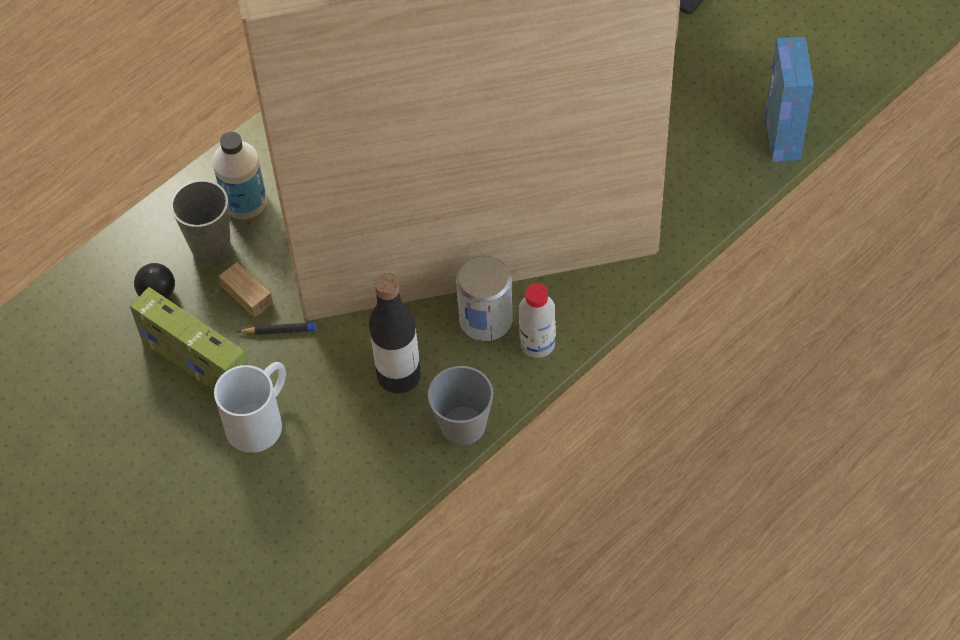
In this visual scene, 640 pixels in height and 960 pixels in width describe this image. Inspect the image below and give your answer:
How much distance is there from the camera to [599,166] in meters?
2.576

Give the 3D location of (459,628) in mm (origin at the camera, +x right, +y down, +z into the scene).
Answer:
(-36, 534, 3414)

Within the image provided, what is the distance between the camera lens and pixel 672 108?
291.7 centimetres

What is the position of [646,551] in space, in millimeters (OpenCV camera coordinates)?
(294, 409, 3479)

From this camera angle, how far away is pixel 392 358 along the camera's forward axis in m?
2.597

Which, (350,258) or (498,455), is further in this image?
(498,455)

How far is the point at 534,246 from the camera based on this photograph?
270.3cm

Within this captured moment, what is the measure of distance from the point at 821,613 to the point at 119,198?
62.68 inches

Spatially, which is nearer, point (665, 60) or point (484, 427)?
point (665, 60)

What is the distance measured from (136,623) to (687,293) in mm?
1563

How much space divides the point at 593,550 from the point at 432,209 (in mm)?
1091

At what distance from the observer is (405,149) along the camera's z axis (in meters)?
2.460

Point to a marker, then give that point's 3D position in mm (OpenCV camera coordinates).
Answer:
(280, 328), at (-276, 12, 2725)

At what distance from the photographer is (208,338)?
2624 millimetres

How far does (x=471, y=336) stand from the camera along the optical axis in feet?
8.894

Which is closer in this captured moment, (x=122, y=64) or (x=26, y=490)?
(x=26, y=490)

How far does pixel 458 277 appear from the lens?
264.2 centimetres

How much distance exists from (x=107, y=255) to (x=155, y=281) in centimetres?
12.8
